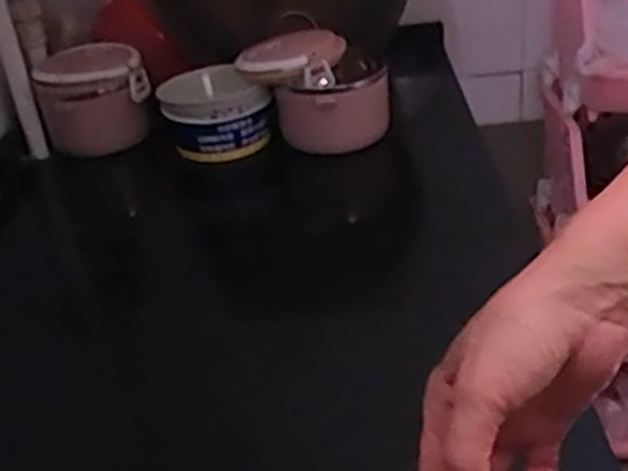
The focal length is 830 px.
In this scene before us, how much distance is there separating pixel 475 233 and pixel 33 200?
758 millimetres

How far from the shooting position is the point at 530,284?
37.6cm

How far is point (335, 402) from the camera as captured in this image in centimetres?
144.0

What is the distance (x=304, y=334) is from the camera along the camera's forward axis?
4.550ft

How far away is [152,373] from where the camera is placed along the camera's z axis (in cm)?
111.9

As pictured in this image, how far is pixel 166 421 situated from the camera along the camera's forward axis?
118.3 centimetres

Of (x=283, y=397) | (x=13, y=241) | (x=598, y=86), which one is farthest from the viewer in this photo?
(x=283, y=397)

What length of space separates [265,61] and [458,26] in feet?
1.32

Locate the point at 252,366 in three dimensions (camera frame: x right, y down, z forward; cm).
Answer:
(-9.6, 20.8, 131.0)

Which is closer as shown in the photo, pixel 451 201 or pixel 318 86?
pixel 318 86

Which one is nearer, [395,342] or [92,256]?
[92,256]

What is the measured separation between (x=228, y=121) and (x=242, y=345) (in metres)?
0.41

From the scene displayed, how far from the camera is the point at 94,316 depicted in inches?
40.77

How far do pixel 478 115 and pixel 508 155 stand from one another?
0.10 meters

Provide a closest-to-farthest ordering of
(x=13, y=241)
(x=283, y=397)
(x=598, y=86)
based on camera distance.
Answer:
(x=13, y=241) → (x=598, y=86) → (x=283, y=397)

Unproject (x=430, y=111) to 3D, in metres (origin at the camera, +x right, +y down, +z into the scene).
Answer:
(0.186, -0.197, 1.314)

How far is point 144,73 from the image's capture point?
1.07 meters

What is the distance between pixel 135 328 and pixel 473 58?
2.234 ft

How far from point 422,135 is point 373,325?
1.134 ft

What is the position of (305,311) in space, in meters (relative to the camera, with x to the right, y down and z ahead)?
(-0.014, 0.126, 1.379)

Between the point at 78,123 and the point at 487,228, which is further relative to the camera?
the point at 487,228

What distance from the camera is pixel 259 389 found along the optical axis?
1.34 meters

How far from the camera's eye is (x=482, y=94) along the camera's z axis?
136.0 cm
